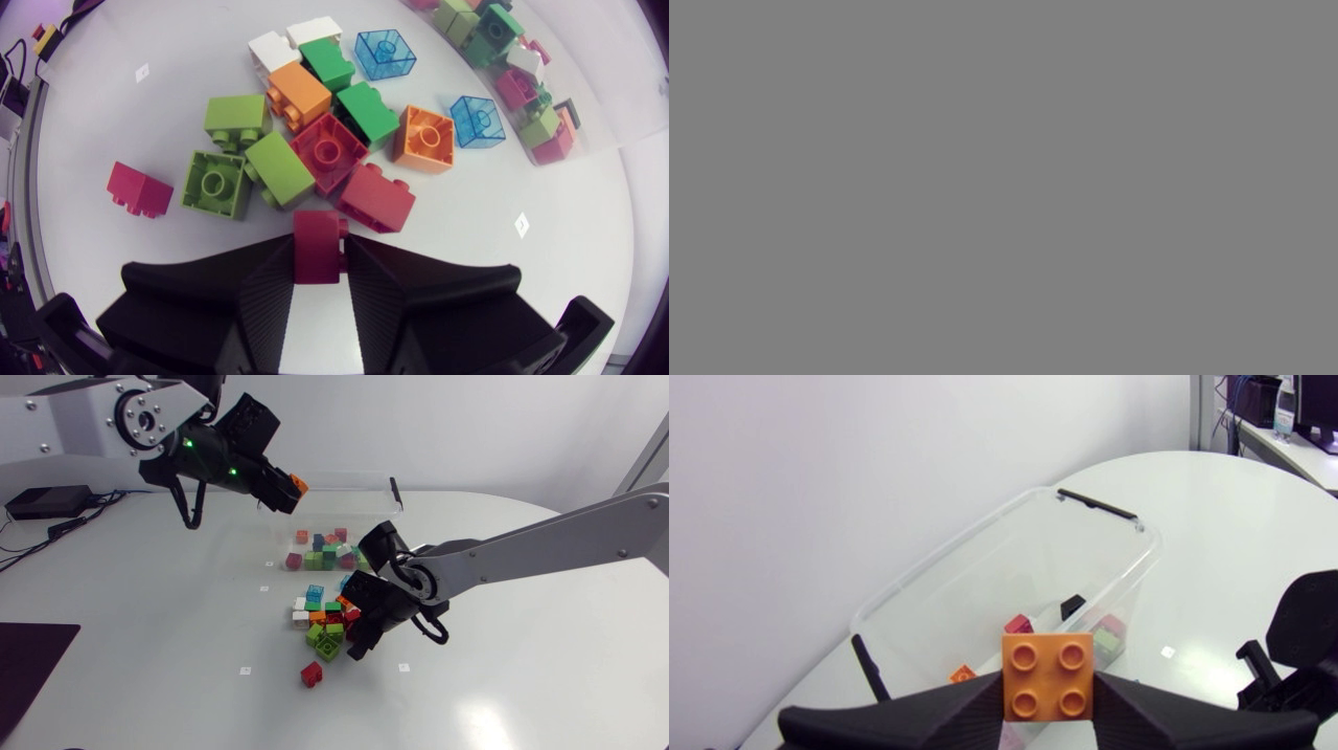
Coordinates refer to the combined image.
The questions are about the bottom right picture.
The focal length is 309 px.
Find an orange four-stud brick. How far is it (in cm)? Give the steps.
Pixel: (1048, 677)
Edge pixels: (1048, 633), (1048, 722)
Size in the image = 722 − 633 = 89 px
Actual size ≈ 3.2 cm
Depth = focal length × actual size ÷ size in the image = 309 × 3.2 ÷ 89 = 11.1 cm
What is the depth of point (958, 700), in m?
0.069
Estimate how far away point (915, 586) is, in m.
0.312
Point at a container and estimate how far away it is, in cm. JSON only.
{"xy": [1034, 531], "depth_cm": 39.0}
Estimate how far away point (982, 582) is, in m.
0.369
